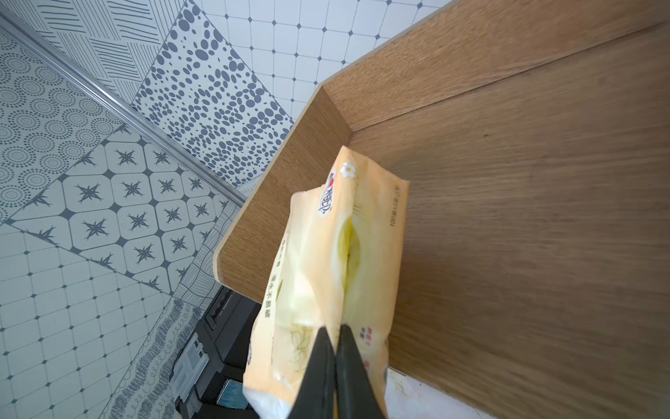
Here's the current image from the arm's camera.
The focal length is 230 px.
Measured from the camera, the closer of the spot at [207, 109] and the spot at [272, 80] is the spot at [272, 80].
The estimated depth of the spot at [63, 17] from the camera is 48.1 cm.
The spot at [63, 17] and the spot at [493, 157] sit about 81.0 cm from each other.
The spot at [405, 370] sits 13.9 cm from the camera.
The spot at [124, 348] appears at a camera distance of 54.5 cm.
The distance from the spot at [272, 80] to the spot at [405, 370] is 50.1 cm.
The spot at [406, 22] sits 35.3 cm from the camera.
